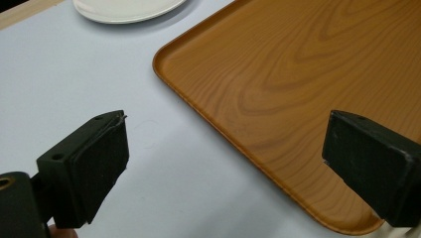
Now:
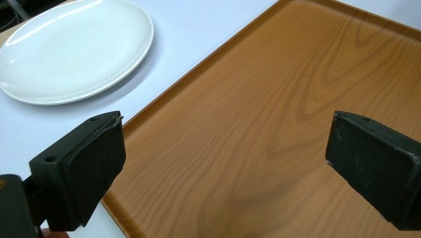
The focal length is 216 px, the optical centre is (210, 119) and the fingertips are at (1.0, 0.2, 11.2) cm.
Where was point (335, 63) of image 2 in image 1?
[355, 2]
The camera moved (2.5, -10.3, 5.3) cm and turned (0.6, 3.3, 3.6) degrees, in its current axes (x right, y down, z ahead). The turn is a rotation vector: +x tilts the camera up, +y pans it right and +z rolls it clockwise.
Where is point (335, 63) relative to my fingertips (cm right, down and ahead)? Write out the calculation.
In image 1: (355, 2)
Lens distortion: small
Without the rotation = (355, 2) rotated by (-0.6, -3.3, -3.6) degrees = (330, 1)
Disparity in y = 1 - 63 = -62 px
Pixels from centre = 1 - 119 = -118 px
Depth = (focal length * move down - pixels from centre * move ahead) / disparity = (216 * (-10.3) - (-118) * 5.3) / (-62) = (-2224.8 - (-625.4)) / (-62) = -1599.4 / (-62) = 25.8 cm
Right of the camera = (x - centre x) * depth / focal length = (335 - 210) * 25.8 / 216 = 14.9 cm
Down from the camera = (y - centre y) * depth / focal length = (63 - 119) * 25.8 / 216 = -6.7 cm
Offset = (right, down, depth) - fingertips = (14.9, -6.7, 25.8) - (1.0, 0.2, 11.2) = (13.9, -6.9, 14.6) cm
Between the fingers? no
